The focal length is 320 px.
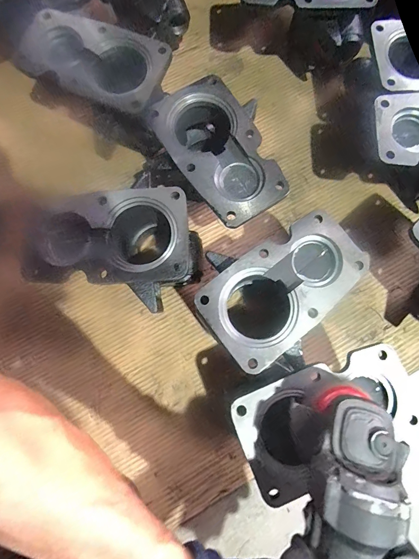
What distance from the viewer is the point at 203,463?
1.550 feet

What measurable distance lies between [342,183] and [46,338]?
1.674 ft

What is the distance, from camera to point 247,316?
490mm

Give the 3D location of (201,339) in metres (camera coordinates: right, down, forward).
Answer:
(-0.009, 0.085, 0.488)

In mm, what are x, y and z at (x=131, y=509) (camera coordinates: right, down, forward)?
(-54, 162, 255)

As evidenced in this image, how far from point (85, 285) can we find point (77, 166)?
20.1 centimetres

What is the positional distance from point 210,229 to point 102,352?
23.7 centimetres

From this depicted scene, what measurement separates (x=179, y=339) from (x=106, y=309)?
4.61 inches

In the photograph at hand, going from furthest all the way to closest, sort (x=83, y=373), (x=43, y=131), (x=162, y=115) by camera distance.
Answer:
1. (x=43, y=131)
2. (x=83, y=373)
3. (x=162, y=115)

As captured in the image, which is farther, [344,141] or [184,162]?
[344,141]

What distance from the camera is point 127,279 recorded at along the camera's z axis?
0.378 metres

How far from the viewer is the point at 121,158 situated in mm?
526

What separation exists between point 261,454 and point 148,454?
0.651 feet

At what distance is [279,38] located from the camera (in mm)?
515

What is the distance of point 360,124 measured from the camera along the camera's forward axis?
48.5 cm

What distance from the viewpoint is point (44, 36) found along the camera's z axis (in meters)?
0.426

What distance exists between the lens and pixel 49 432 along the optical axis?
0.819 ft

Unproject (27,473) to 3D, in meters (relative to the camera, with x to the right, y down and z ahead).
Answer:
(-0.116, 0.123, 0.235)

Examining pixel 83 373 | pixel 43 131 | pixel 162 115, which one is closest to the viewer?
pixel 162 115

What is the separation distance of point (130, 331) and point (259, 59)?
503 millimetres

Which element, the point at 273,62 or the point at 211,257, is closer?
the point at 211,257

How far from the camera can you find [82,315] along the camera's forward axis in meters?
0.502
